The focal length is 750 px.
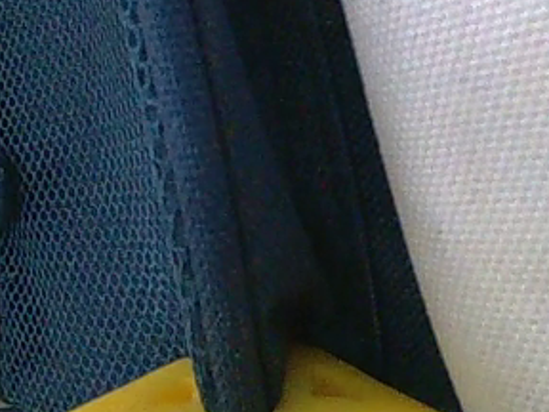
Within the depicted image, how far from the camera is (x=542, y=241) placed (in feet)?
0.232

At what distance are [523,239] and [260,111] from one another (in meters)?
0.032

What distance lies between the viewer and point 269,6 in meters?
0.089

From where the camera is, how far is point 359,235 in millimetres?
94

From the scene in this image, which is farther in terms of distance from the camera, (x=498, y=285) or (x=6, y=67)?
(x=6, y=67)

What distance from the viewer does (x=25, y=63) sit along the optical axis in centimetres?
11.6

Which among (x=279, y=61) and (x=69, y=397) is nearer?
(x=279, y=61)

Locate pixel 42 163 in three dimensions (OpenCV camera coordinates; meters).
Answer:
(-0.037, -0.007, 0.117)

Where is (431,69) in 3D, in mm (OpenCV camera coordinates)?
(16, -14, 74)

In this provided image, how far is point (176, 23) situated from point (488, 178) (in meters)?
0.035

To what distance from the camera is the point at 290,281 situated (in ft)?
0.285

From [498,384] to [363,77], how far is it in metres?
0.036

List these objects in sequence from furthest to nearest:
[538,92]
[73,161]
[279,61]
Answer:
[73,161], [279,61], [538,92]

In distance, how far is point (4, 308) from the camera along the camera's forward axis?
0.127 metres

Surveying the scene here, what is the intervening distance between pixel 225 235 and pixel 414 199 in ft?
0.071

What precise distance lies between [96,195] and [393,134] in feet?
0.155

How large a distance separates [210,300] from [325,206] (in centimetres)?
2.2

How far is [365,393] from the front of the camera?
0.082 meters

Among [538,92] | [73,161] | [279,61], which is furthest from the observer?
[73,161]

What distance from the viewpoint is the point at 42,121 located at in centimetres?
11.6

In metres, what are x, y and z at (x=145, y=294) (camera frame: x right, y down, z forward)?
(-0.017, 0.012, 0.102)

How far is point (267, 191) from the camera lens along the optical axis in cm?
8.4

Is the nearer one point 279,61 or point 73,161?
point 279,61
